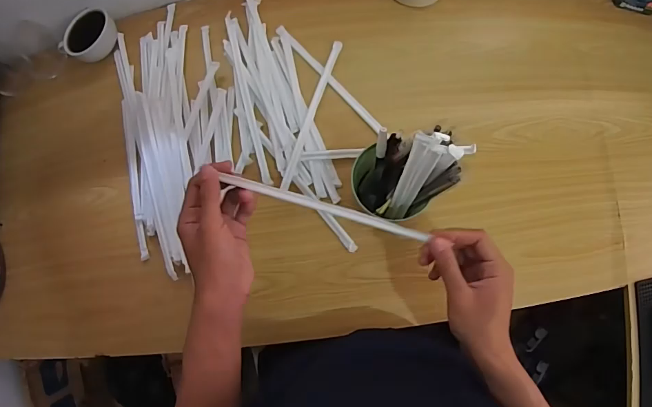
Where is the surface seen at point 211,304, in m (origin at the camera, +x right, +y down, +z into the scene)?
(-0.109, 0.092, 0.380)

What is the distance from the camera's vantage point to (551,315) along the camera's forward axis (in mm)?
1239

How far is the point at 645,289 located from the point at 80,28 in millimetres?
971

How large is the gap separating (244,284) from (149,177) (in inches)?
10.13

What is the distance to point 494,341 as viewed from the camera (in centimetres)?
36.5

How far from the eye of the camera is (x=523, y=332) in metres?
1.228

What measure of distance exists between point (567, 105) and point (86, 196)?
758 mm

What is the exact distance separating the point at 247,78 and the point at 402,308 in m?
0.382

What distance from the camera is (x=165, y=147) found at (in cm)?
56.1

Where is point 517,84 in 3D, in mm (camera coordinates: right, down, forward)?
(282, -187, 576)

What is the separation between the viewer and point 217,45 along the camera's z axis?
1.940 ft

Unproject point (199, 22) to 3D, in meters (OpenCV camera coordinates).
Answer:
(-0.205, -0.288, 0.606)

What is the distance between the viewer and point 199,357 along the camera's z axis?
1.221 feet

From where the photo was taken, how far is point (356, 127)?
56.3 centimetres

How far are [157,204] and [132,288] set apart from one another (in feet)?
0.419

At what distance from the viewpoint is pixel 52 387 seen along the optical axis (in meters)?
0.713

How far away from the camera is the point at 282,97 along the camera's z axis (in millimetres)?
573
